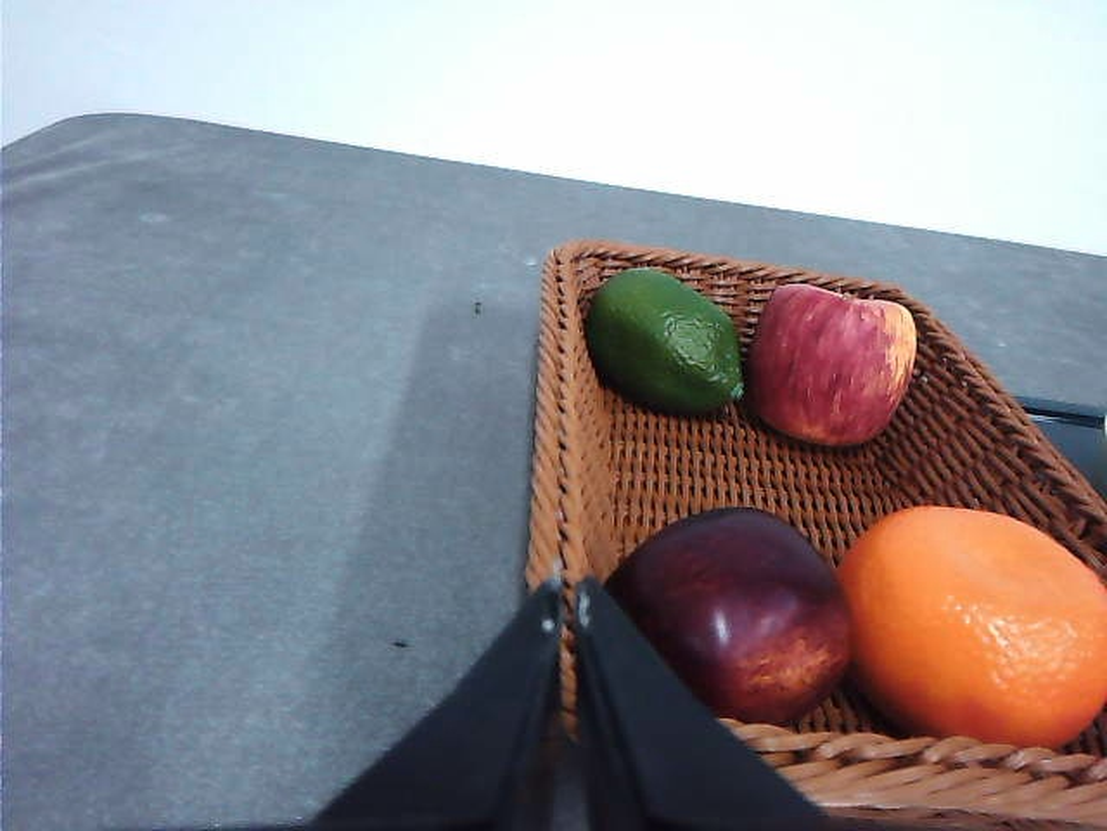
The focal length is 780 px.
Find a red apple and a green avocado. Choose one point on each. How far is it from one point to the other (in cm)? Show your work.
Red apple: at (829, 360), depth: about 33.2 cm
Green avocado: at (666, 343), depth: about 34.7 cm
Gap across the image: about 6.7 cm
Depth gap = 34.7 - 33.2 = 1.5 cm
Straight-line distance = sqrt(gap across the image^2 + depth gap^2) = sqrt(6.7^2 + 1.5^2) = 6.9 cm
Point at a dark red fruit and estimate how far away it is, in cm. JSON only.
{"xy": [742, 611], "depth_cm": 19.8}
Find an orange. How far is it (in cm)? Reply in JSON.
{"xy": [978, 622], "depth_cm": 20.8}
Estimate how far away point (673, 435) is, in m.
0.36
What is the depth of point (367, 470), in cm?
32.6
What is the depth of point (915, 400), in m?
0.37
